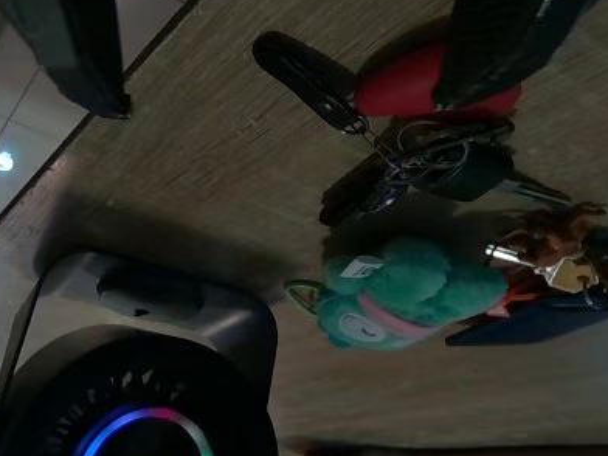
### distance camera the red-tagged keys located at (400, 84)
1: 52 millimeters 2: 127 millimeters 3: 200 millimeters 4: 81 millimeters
3

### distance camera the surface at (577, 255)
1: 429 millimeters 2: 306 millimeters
2

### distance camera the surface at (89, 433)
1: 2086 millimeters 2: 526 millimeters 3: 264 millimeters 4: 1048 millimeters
3

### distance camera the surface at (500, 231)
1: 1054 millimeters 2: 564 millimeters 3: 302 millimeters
3

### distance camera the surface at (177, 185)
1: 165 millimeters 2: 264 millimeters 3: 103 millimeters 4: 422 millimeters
2

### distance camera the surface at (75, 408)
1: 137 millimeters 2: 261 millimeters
2

